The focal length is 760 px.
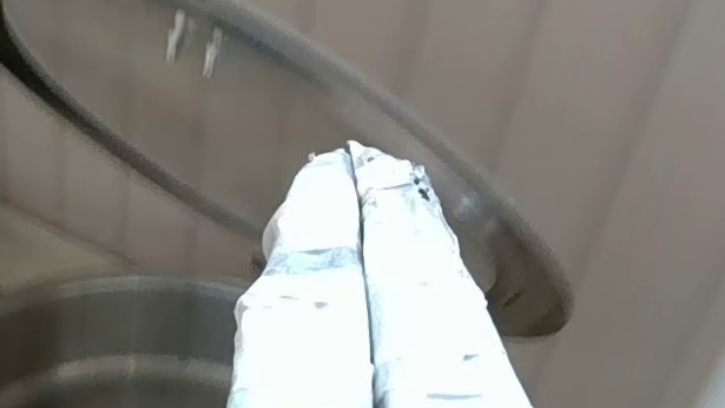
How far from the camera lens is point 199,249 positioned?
0.644 m

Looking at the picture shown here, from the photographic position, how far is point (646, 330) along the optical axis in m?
0.512

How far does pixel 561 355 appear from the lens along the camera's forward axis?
539mm

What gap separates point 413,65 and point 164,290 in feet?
0.740

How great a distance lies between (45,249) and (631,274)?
0.506 m

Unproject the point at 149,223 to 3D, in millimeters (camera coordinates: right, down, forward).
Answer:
(-189, 17, 659)

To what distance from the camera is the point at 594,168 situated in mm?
489

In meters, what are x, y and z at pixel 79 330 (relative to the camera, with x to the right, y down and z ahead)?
(-0.188, 0.084, 0.490)

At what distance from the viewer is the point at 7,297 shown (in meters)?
0.454

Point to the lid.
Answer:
(103,56)

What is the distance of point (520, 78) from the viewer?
1.595ft

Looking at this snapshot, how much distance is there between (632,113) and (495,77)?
84mm

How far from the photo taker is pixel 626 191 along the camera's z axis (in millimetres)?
486

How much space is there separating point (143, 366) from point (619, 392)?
328 mm

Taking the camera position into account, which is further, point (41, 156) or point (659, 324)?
point (41, 156)

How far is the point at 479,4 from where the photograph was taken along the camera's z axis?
480mm

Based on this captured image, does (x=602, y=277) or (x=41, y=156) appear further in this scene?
(x=41, y=156)
